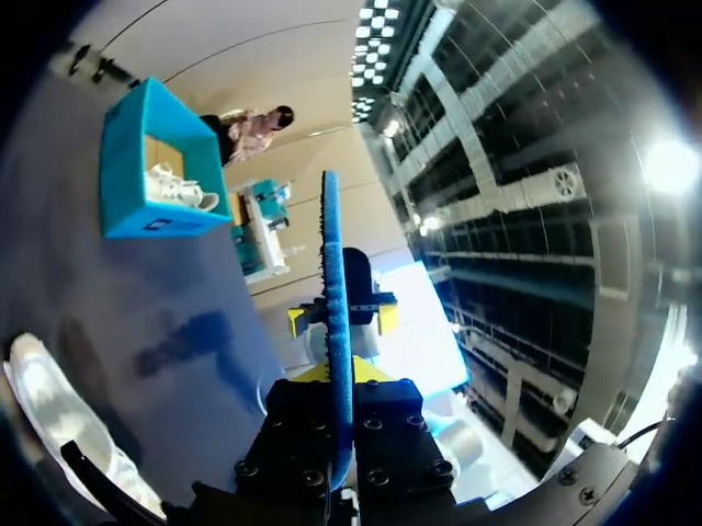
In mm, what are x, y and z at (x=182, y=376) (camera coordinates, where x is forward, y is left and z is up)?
(360, 352, -229)

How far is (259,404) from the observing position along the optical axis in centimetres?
62.3

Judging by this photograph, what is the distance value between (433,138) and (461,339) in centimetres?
586.9

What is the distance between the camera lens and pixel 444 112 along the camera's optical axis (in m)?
4.303

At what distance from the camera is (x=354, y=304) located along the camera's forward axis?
31.4 centimetres

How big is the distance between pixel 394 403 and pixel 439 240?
22.780ft

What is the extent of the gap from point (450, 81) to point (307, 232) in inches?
186.94

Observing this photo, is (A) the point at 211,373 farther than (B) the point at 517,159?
No

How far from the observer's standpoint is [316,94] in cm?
194.8

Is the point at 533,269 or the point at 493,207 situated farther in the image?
the point at 493,207

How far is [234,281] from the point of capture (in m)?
0.804

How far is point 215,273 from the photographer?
0.675 metres

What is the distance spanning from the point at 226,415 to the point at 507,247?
545.4cm

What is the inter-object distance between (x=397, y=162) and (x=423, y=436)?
7644 mm

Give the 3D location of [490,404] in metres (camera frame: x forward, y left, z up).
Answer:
(5.496, -4.612, -4.417)

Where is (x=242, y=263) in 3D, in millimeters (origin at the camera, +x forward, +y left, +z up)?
(1714, 838, 40)

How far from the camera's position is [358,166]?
2421 mm

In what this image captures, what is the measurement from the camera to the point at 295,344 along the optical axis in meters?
2.126

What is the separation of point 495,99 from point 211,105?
15.018 feet

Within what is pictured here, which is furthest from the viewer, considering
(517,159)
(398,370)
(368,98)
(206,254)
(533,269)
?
(368,98)

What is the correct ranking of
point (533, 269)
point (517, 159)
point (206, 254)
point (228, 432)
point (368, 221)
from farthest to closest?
point (533, 269)
point (517, 159)
point (368, 221)
point (206, 254)
point (228, 432)

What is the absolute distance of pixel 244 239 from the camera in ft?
5.794

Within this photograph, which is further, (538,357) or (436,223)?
(436,223)
